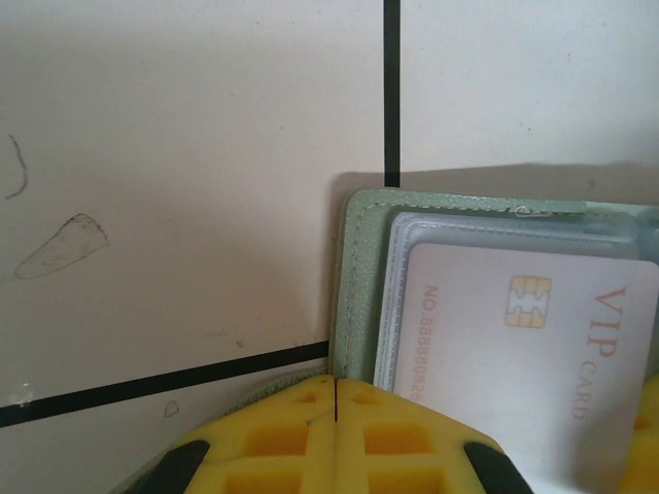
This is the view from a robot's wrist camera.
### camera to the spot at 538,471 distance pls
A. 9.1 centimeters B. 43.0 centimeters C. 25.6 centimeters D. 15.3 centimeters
A. 9.1 centimeters

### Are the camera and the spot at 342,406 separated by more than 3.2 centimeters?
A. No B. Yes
B. Yes

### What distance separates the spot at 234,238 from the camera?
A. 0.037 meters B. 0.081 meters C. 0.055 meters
B. 0.081 meters

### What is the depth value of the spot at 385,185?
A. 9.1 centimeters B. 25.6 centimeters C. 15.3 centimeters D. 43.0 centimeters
A. 9.1 centimeters

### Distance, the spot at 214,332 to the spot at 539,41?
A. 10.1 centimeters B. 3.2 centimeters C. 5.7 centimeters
A. 10.1 centimeters

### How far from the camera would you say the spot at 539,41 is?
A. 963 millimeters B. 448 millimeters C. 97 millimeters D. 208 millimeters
C. 97 millimeters

